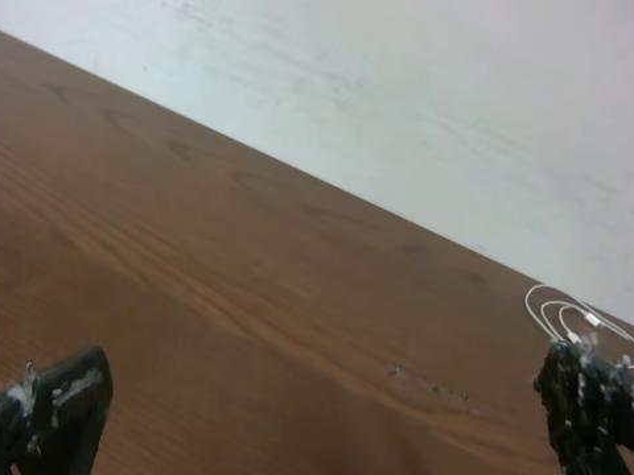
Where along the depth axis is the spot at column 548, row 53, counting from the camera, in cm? It's 49.3 centimetres away.
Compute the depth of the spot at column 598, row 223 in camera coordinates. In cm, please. 55.2 centimetres from the camera.
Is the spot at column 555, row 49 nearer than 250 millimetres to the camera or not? no
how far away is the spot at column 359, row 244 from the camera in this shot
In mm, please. Estimated at 514 millimetres.
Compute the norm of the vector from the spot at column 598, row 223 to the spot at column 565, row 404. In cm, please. It comes to 56.5 centimetres.
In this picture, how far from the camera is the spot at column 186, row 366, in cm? Maybe 29.3 centimetres.
